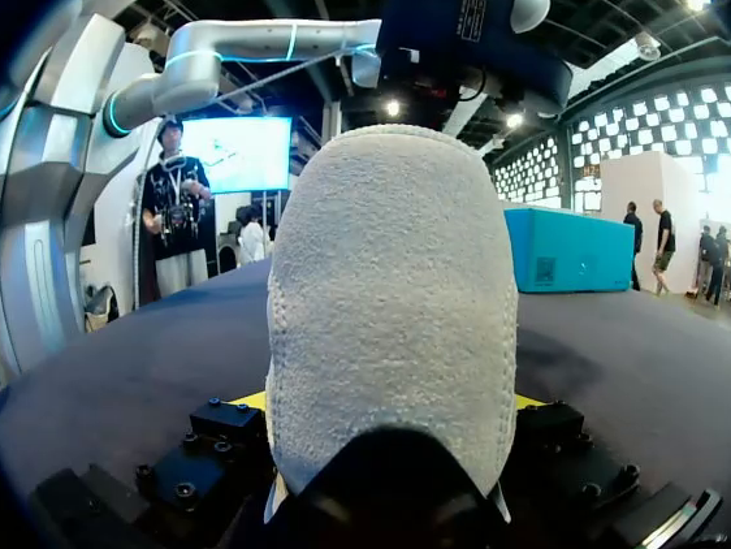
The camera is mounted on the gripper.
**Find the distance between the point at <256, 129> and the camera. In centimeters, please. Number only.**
187.8

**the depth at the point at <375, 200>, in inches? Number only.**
2.5

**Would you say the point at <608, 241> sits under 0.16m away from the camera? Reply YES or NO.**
NO

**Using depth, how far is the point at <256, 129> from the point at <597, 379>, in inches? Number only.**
94.4

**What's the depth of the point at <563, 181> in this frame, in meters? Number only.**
4.787

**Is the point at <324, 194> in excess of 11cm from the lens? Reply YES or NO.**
NO

